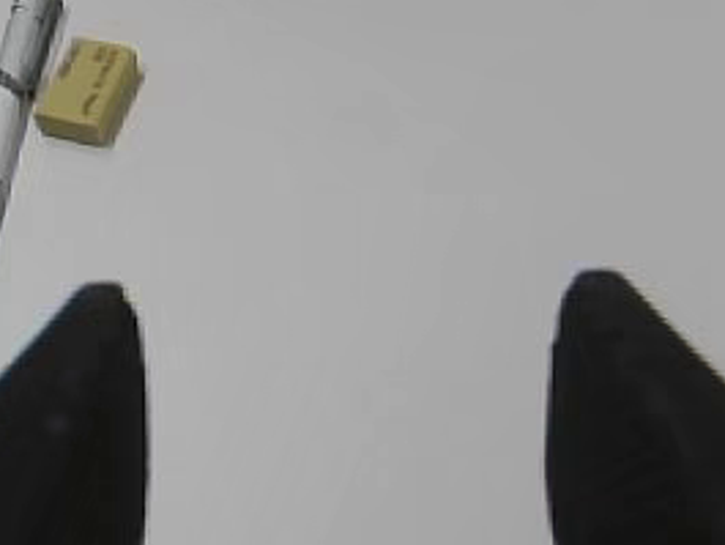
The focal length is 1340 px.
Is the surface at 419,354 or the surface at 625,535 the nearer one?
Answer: surface at 625,535
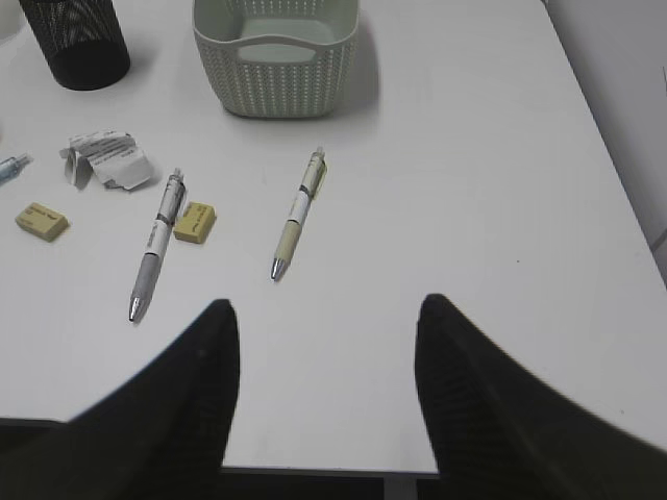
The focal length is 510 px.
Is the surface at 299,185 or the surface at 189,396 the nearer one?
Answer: surface at 189,396
